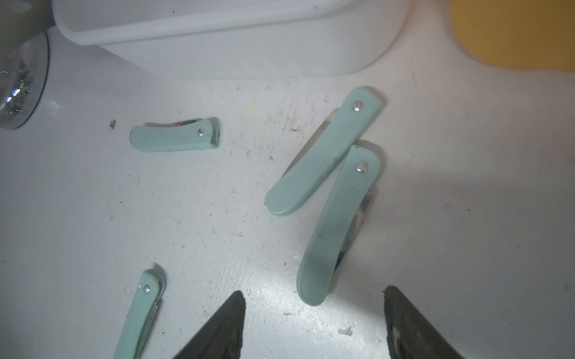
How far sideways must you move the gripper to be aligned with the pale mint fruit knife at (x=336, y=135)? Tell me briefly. About 23 mm right, I think.
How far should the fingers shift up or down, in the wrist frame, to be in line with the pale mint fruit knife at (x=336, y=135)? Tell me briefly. Estimate: 55 mm up.
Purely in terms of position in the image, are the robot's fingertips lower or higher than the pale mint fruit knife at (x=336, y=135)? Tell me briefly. The robot's fingertips are lower in the image.
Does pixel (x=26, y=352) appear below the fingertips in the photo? Yes.
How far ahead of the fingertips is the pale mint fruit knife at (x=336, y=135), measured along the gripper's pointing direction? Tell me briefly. About 69 mm, forward only.
